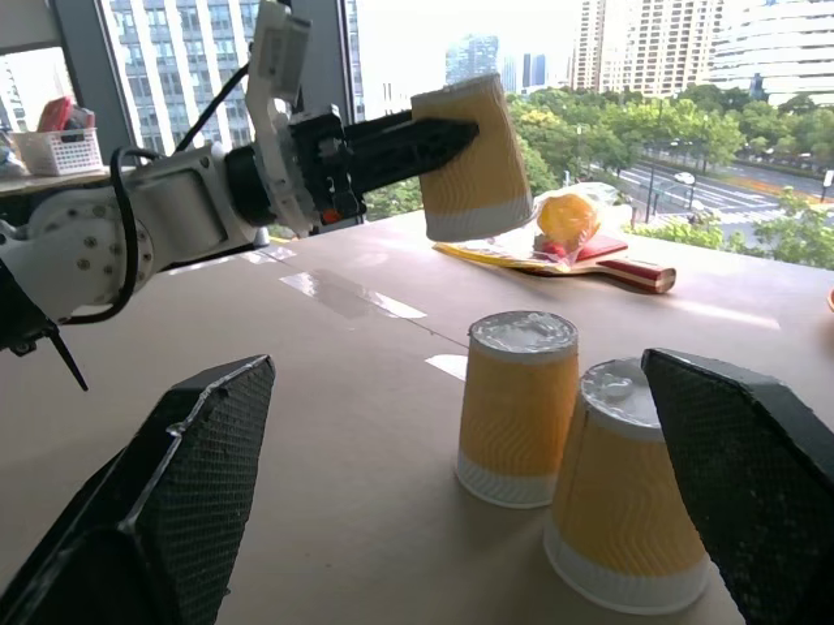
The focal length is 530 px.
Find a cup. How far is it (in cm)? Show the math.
Pixel: (523, 370)
Edge pixels: (509, 507), (528, 311)
Span in pixels = √((528 − 509)² + (507 − 311)²) = 197 px
Real span ≈ 10.4 cm
Depth = focal length × real span / span in pixels = 530 × 10.4 / 197 = 28.0 cm
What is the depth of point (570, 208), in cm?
59.9
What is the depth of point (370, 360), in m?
0.434
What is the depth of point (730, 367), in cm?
8.2
